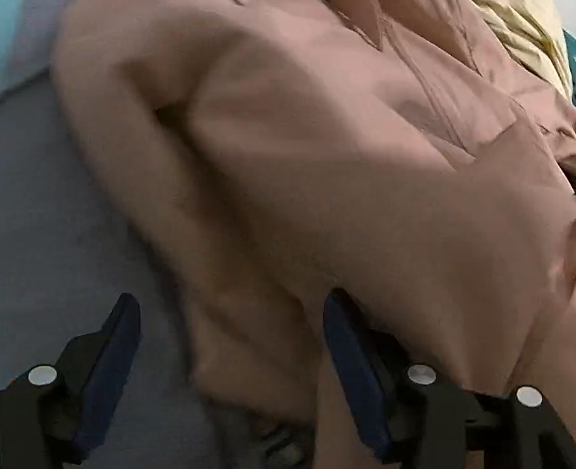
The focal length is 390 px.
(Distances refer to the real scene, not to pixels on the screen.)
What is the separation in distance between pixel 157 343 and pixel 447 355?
88 millimetres

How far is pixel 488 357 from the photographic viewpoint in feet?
0.297

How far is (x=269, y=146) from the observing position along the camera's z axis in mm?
117

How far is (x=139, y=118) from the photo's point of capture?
126 millimetres

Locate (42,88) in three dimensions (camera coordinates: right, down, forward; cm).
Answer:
(-12.5, -7.4, 16.2)

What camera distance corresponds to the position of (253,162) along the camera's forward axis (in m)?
0.117

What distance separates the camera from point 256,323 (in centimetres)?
12.1

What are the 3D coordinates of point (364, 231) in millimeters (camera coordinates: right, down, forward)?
(20, 0, 102)

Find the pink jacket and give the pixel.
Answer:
(343, 120)

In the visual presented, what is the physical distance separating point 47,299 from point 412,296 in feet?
0.367

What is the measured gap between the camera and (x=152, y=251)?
0.139 m

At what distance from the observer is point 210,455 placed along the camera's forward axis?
4.16 inches

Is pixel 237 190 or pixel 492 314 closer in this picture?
pixel 492 314

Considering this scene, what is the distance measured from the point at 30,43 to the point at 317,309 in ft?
0.730

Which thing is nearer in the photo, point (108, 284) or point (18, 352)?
point (18, 352)

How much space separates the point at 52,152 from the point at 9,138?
2.3 cm

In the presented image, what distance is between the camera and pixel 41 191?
0.132m

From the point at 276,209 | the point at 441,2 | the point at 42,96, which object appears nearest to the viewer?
the point at 276,209
